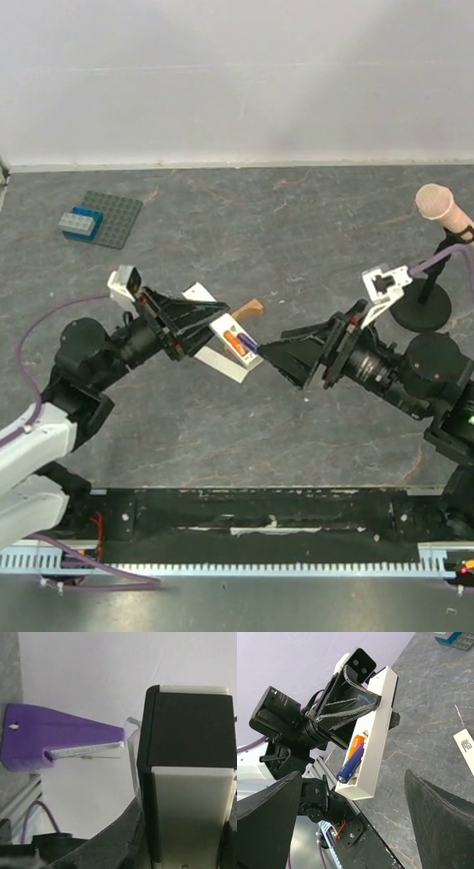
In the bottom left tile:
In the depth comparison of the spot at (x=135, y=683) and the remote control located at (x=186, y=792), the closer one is the remote control located at (x=186, y=792).
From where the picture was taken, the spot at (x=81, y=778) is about 33.4 inches away.
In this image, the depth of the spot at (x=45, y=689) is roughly 30.7 inches.
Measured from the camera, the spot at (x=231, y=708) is 3.4 inches away.
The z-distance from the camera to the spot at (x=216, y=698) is 3.5 inches.
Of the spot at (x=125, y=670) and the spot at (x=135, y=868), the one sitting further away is the spot at (x=125, y=670).
